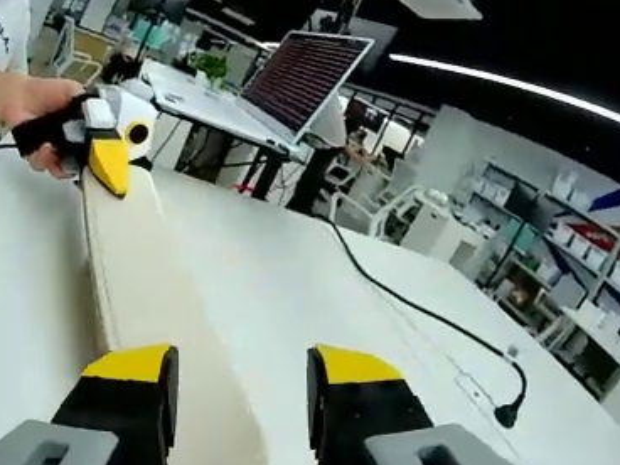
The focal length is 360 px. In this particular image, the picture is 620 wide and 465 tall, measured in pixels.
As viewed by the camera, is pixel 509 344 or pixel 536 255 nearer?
pixel 509 344

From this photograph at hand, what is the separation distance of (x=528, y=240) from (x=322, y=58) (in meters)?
3.425

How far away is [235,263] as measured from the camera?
397 mm

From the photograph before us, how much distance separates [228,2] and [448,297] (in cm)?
555.2

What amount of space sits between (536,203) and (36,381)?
3.877 metres

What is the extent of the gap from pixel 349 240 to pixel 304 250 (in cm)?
20.4

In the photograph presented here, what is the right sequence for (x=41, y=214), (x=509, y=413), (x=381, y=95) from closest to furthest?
(x=41, y=214), (x=509, y=413), (x=381, y=95)

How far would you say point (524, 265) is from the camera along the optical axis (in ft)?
13.727

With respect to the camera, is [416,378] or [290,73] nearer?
[416,378]

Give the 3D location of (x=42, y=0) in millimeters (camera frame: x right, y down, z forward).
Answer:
(-3277, -2891, 2792)

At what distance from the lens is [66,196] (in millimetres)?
307

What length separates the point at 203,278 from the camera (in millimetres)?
333

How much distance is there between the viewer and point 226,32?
188.08 inches

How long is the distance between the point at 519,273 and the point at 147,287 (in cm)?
497.9

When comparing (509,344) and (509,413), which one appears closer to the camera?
(509,413)

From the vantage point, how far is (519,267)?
13.691ft

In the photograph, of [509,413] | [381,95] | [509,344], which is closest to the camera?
[509,413]

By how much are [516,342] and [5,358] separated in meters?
0.886

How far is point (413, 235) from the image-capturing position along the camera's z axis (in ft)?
10.964

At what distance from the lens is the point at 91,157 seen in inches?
7.32

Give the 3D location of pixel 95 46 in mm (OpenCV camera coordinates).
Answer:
(-2281, -2002, 2934)

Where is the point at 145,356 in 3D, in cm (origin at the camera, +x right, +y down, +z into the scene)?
(-4.8, 3.9, 9.5)

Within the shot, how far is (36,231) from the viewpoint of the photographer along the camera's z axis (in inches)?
9.27
